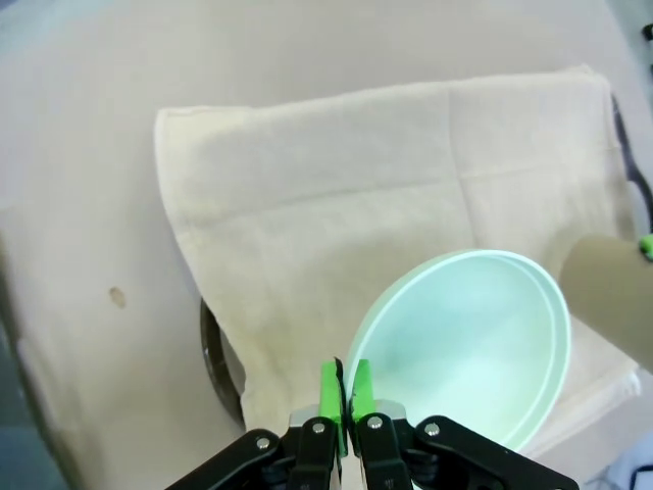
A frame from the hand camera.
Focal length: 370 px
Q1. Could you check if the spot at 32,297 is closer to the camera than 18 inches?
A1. Yep.

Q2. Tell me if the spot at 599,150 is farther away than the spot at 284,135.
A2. Yep.

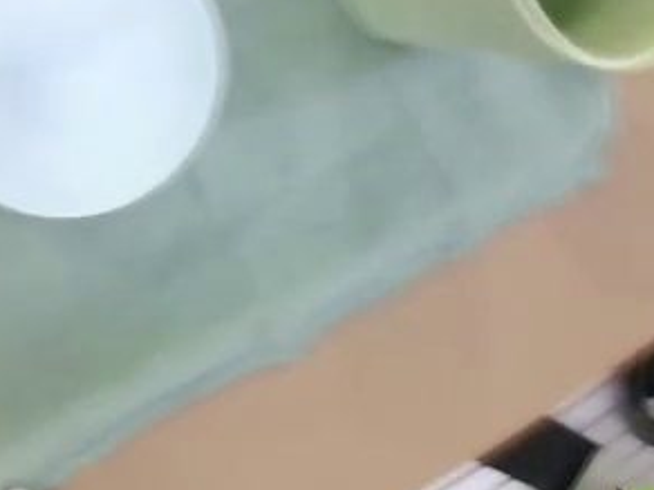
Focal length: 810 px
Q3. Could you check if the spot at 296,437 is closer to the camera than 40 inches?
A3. Yep.

